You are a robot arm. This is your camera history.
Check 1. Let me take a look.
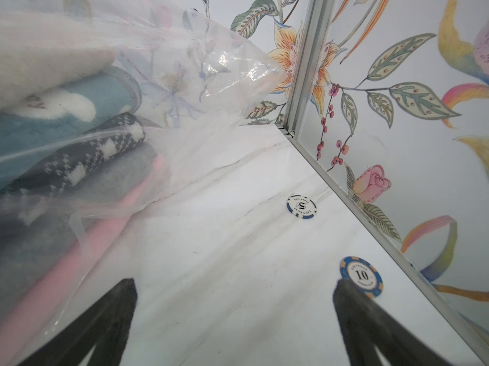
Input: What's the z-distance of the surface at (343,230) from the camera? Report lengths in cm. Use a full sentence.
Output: Relative to the camera, the surface at (343,230) sits at a depth of 26.7cm.
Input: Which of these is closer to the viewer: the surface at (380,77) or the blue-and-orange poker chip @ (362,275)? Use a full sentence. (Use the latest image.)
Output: Of the surface at (380,77) and the blue-and-orange poker chip @ (362,275), the shallower in depth is the blue-and-orange poker chip @ (362,275).
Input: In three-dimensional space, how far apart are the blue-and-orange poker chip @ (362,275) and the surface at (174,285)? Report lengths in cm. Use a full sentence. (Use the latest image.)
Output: Measured point to point, the blue-and-orange poker chip @ (362,275) and the surface at (174,285) are 18.7cm apart.
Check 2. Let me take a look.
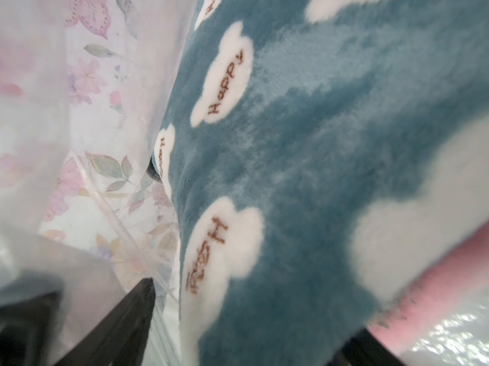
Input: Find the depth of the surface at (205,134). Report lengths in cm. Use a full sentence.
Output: The surface at (205,134) sits 15.8cm from the camera.
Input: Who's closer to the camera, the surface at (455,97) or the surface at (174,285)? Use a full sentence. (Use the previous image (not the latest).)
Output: Out of the surface at (455,97) and the surface at (174,285), closest to the camera is the surface at (174,285).
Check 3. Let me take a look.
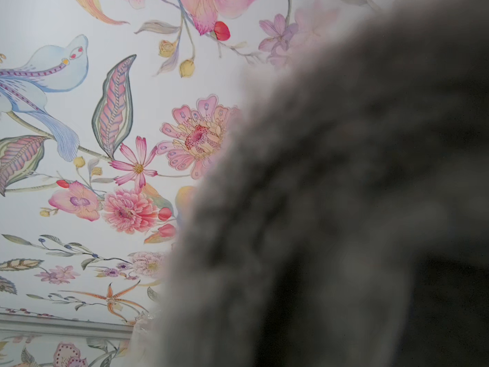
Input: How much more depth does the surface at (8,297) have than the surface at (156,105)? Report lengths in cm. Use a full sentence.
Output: The distance from the camera to the surface at (8,297) exceeds that to the surface at (156,105) by 25.4cm.
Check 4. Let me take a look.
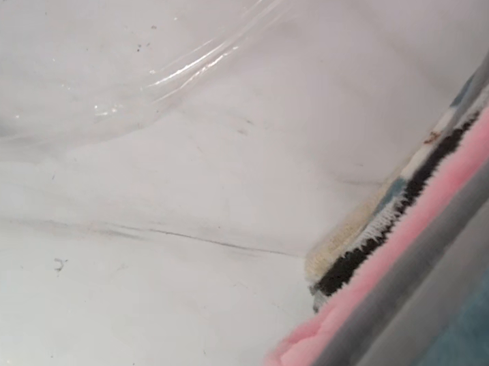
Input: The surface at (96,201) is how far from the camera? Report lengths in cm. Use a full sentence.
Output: As far as I can tell, the surface at (96,201) is 28.6cm from the camera.
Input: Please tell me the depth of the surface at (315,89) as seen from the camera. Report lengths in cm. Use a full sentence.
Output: Seen from the camera, the surface at (315,89) lies at a depth of 30.0cm.
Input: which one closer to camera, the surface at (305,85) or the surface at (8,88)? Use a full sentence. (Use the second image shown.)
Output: From the camera's viewpoint, the closer of the surface at (305,85) and the surface at (8,88) is the surface at (305,85).
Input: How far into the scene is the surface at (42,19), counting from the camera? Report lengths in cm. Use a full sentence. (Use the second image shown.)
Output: In camera coordinates, the surface at (42,19) has a depth of 32.5cm.
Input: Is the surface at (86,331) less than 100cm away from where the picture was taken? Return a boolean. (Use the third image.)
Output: True
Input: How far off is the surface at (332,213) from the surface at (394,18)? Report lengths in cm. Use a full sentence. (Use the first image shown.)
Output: The 3D distance between the surface at (394,18) and the surface at (332,213) comes to 26.8cm.
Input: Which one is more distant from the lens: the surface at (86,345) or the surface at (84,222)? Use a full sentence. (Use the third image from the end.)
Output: As for the surface at (86,345) and the surface at (84,222), the farther away is the surface at (84,222).
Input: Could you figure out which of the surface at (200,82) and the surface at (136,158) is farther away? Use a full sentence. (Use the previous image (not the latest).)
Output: Ranking the surface at (200,82) and the surface at (136,158) by depth, the farther comes out as the surface at (136,158).
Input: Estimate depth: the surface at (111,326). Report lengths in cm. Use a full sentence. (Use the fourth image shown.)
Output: The camera depth at the surface at (111,326) is 27.8cm.
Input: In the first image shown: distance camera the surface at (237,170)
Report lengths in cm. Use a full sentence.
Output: From the lens, the surface at (237,170) is about 33.8cm away.
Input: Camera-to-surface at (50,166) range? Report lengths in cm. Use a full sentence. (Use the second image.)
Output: The surface at (50,166) is at a depth of 37.0cm.
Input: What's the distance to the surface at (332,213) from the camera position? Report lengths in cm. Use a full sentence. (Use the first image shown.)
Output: The camera is separated from the surface at (332,213) by 28.9cm.
